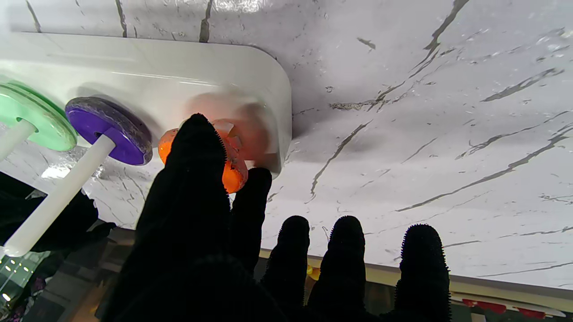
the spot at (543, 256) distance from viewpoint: 21.4 centimeters
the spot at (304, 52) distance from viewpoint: 12.2 centimeters
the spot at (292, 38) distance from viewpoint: 11.8 centimeters
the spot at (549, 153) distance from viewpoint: 12.9 centimeters
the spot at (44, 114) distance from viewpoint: 16.0 centimeters
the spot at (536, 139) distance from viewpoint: 12.5 centimeters
